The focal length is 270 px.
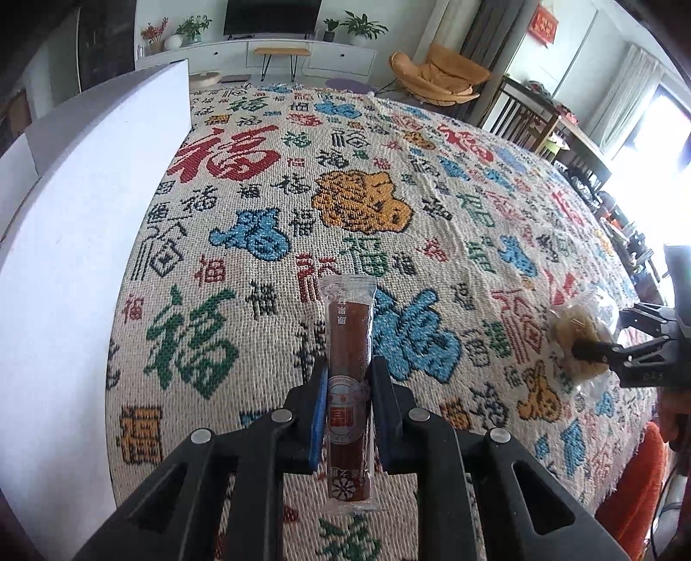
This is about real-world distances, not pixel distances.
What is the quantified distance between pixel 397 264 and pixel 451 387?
0.10 metres

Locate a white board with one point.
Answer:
(64,258)

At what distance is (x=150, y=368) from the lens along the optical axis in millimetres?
120

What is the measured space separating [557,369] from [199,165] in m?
0.40

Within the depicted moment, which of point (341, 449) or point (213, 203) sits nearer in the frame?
point (341, 449)

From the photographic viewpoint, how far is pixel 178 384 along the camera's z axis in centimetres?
12.1

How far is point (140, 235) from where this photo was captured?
0.16m

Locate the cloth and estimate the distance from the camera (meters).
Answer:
(388, 207), 0.230 meters

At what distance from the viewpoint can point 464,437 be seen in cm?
6.8

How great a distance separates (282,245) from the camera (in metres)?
0.18

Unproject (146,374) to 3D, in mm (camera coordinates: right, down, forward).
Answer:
(-118, 46, 117)

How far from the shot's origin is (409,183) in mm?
261

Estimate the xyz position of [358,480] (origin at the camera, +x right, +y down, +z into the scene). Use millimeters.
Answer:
(4, 74, 88)

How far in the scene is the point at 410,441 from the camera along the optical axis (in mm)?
69

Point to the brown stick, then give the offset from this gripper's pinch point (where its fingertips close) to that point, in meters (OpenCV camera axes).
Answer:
(349, 380), offset (0.000, -0.001, -0.026)

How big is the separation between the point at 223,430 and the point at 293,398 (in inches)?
2.56

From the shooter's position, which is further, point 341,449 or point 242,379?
point 242,379

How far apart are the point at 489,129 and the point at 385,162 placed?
238.5 centimetres

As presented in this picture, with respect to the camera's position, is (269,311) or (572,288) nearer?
(269,311)

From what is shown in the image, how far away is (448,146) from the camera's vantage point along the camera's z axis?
13.95 inches
